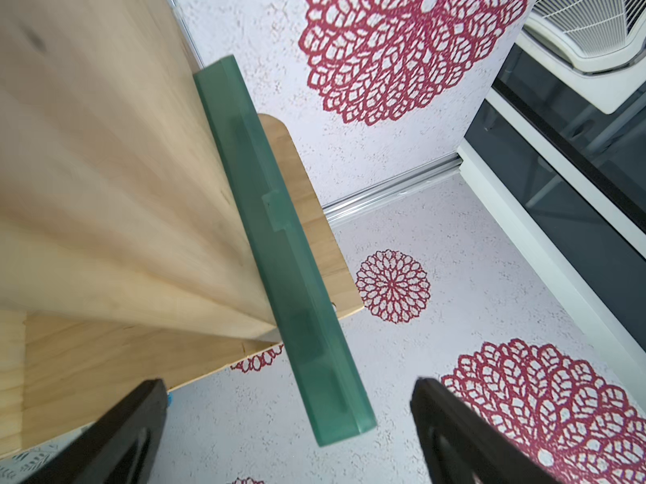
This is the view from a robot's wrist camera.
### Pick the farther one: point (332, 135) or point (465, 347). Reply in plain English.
That's point (465, 347).

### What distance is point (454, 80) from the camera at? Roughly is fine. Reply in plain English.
The depth is 0.52 meters.

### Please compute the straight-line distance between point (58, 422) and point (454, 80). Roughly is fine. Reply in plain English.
0.68 meters or so.

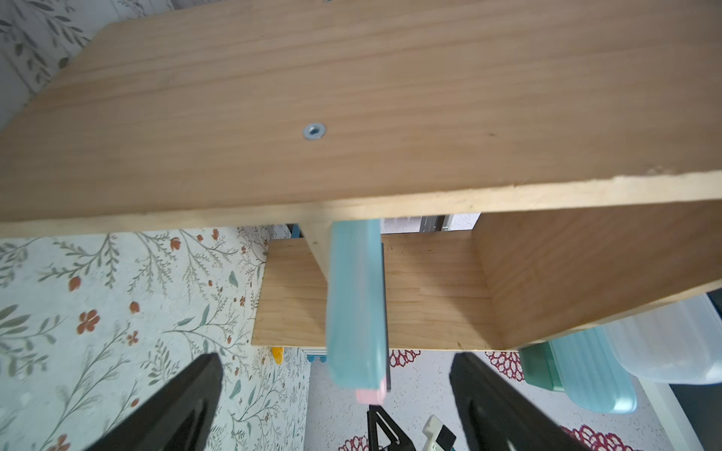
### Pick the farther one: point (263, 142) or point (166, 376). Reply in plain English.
That's point (166, 376).

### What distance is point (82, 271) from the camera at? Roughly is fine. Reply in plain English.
The depth is 0.20 meters.

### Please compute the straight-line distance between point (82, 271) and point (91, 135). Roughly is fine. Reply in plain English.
0.11 meters or so.

